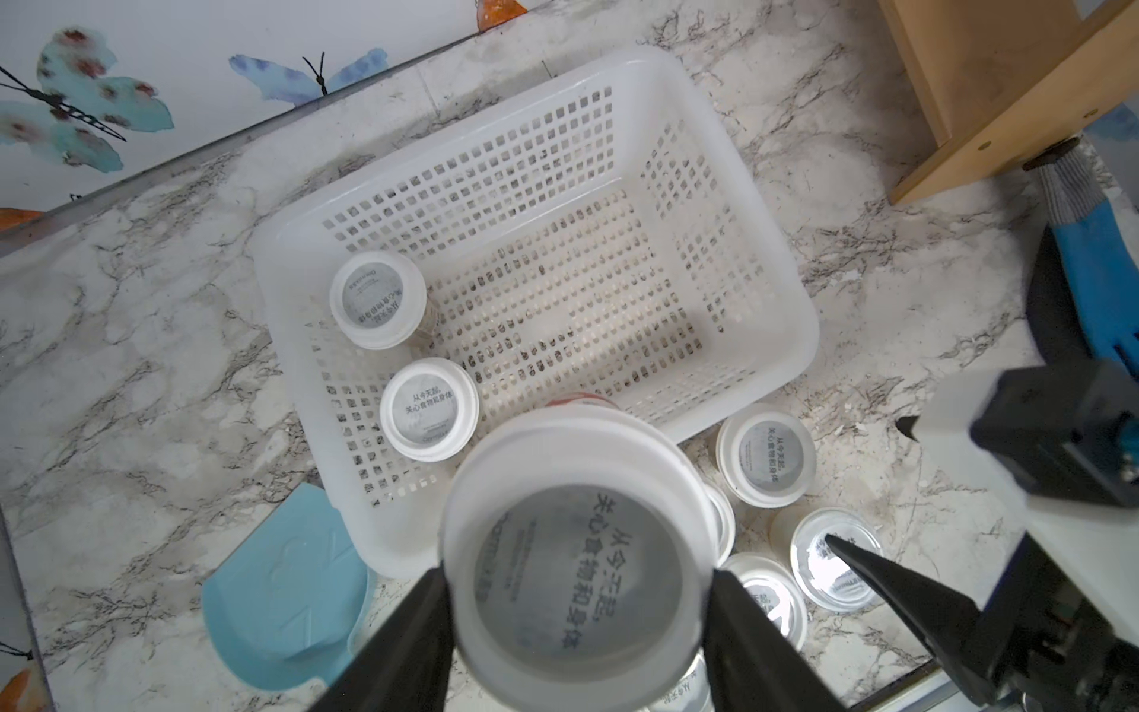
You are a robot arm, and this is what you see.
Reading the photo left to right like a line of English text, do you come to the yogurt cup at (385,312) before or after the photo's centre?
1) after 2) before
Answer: 2
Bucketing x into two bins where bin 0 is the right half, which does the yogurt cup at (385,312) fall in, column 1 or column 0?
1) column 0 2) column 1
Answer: 2
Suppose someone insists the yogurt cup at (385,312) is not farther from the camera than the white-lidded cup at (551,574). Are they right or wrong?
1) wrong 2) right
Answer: 1
